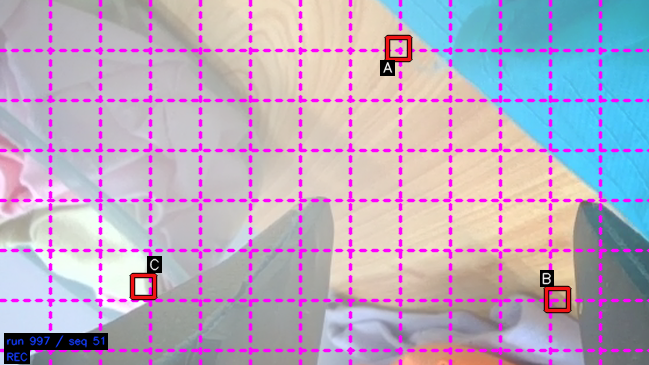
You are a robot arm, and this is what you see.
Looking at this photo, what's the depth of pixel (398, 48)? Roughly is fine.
Approx. 227 millimetres

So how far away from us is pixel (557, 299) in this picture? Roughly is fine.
Approx. 286 millimetres

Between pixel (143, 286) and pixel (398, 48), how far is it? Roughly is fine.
Approx. 129 millimetres

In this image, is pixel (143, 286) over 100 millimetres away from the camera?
Yes

